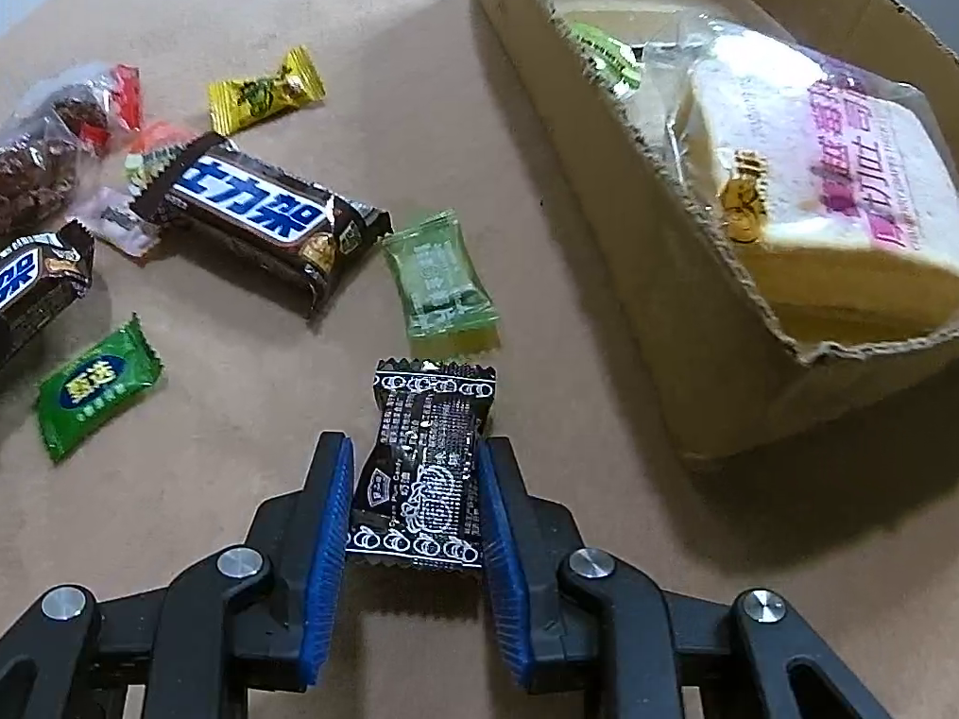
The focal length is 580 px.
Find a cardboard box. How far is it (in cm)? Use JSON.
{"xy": [736, 384], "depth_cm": 9.8}
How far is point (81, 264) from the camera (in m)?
0.155
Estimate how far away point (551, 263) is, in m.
0.171
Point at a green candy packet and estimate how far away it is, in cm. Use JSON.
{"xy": [448, 307], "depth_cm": 16.0}
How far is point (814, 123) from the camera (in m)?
0.131
